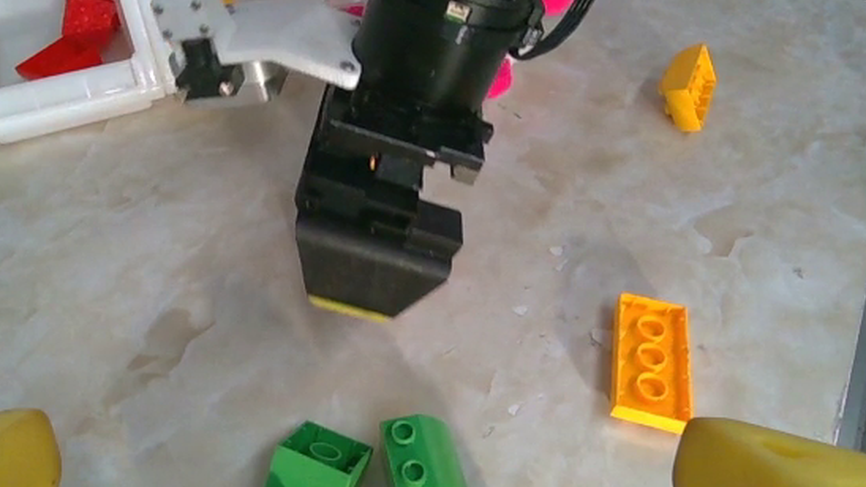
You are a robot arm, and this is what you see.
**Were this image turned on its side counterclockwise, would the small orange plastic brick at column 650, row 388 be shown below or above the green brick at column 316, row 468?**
above

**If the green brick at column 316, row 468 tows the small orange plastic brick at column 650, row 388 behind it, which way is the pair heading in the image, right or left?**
left

